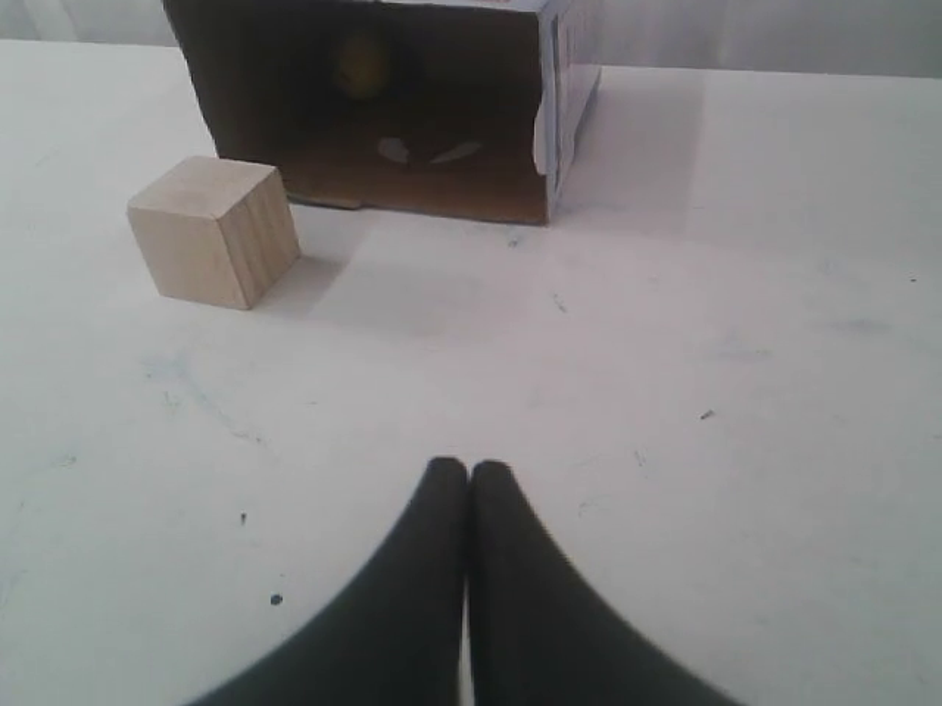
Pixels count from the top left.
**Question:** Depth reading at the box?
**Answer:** 0.456 meters

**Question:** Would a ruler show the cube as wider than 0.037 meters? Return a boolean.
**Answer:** True

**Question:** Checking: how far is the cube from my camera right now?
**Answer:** 0.379 meters

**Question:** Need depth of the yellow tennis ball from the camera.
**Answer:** 0.613 meters

